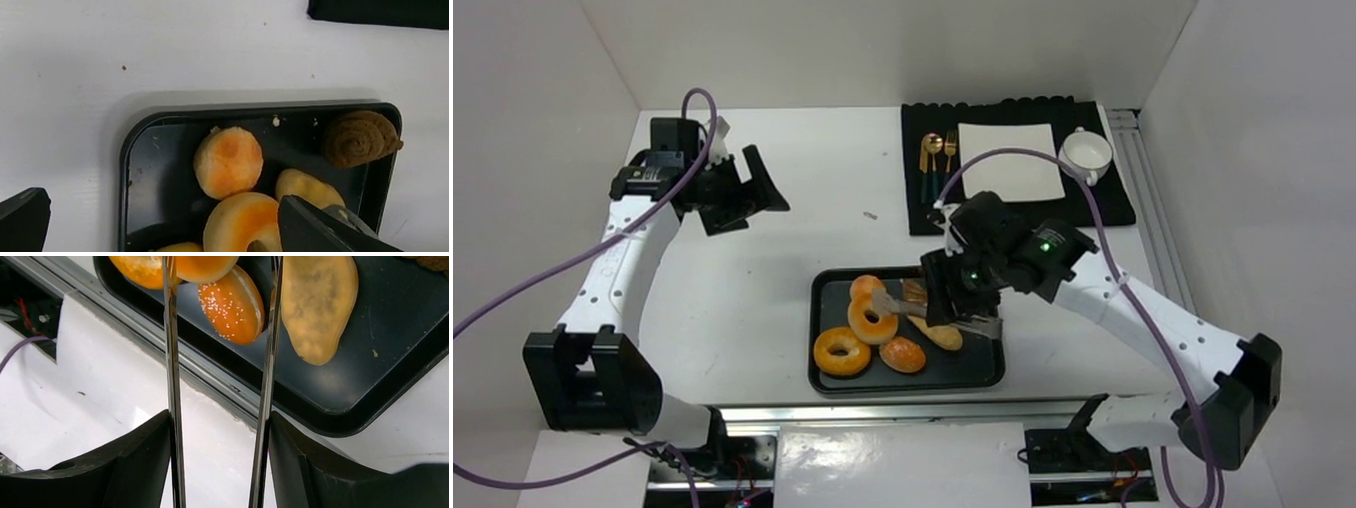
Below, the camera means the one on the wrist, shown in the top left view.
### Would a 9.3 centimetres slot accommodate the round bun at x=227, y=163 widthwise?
yep

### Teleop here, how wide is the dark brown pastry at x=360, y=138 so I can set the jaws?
7.4 centimetres

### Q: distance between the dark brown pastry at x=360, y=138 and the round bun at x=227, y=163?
14.8 centimetres

